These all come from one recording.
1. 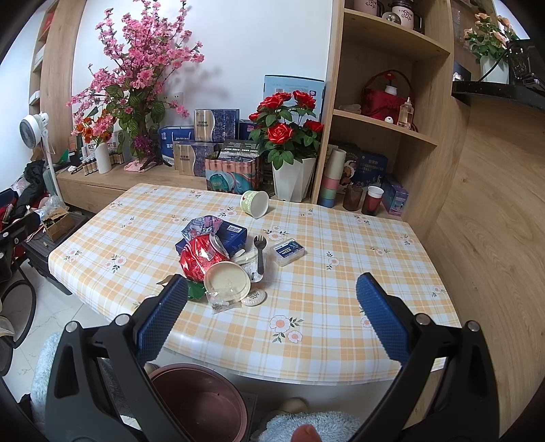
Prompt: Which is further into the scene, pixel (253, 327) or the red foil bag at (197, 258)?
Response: The red foil bag at (197, 258), I'd say.

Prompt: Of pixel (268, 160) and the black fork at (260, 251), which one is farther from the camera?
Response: Pixel (268, 160) is further.

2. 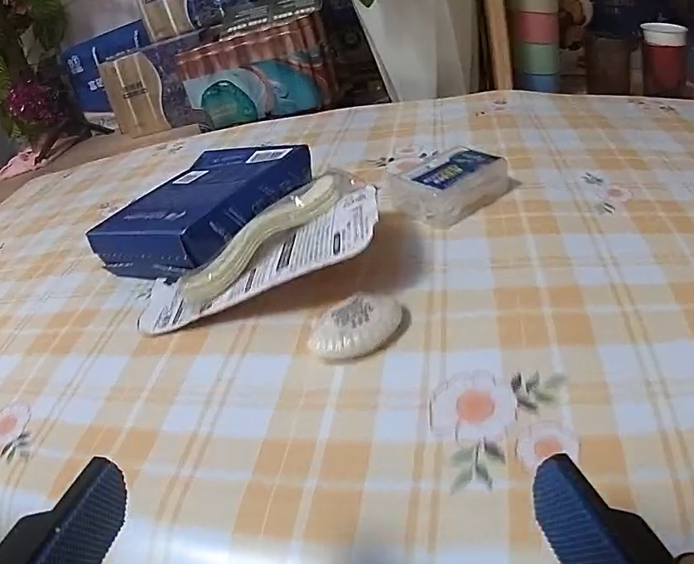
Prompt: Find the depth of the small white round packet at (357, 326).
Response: The small white round packet at (357, 326) sits about 25.2 centimeters away.

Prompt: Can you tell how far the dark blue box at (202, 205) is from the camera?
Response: It's 33.4 centimeters away.

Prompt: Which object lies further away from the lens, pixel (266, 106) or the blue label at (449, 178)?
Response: Pixel (266, 106) is further away.

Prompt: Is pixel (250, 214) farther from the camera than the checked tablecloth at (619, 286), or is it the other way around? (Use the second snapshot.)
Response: I'd go with pixel (250, 214).

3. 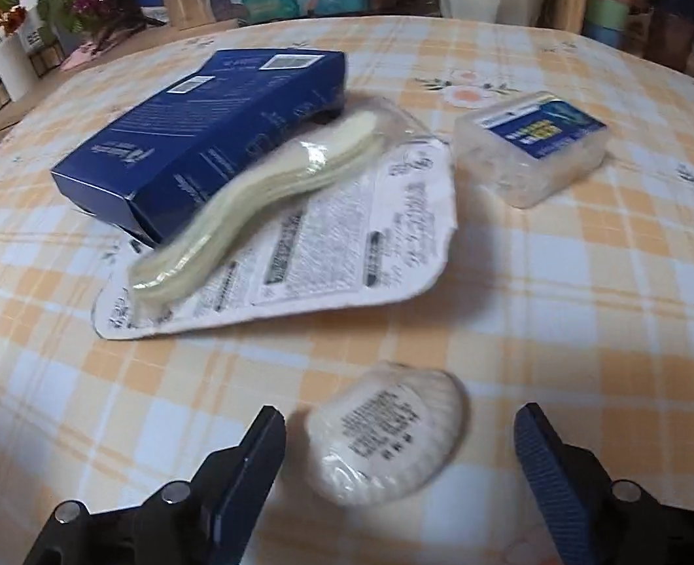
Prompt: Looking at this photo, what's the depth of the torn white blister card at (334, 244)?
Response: 12.6 centimeters.

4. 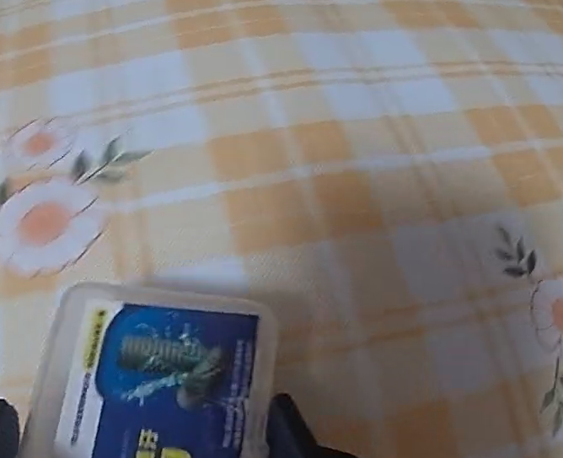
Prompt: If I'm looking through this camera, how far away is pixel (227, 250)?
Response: I'd say 15.8 centimeters.

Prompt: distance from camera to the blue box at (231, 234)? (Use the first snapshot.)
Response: Maybe 51.5 centimeters.

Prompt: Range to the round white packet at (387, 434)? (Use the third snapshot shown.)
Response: Roughly 10.9 centimeters from the viewpoint.

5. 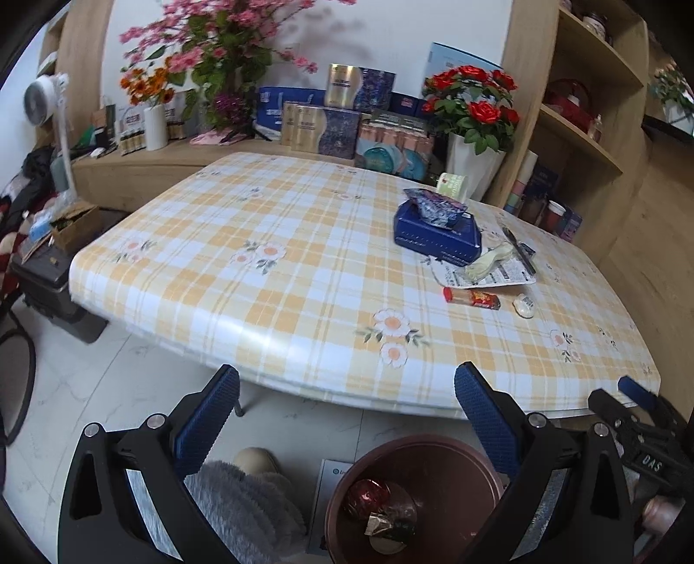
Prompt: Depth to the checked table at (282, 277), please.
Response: I'd estimate 29.3 centimeters.

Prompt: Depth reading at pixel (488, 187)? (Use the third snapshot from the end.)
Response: The depth is 18.6 centimeters.

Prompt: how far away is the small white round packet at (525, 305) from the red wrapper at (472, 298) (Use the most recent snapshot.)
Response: About 9.1 centimeters.

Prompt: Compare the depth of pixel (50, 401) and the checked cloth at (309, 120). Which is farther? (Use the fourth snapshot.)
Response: The checked cloth at (309, 120) is the more distant one.

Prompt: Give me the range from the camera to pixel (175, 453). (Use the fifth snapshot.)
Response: It's 5.3 centimeters away.

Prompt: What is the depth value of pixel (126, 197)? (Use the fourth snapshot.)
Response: It's about 16.7 centimeters away.

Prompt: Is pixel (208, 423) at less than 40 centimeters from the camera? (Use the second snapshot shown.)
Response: Yes

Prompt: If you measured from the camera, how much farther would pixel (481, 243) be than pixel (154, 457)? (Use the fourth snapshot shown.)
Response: 7.1 centimeters.

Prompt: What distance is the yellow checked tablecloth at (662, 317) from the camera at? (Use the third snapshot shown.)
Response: 13.0 centimeters from the camera.

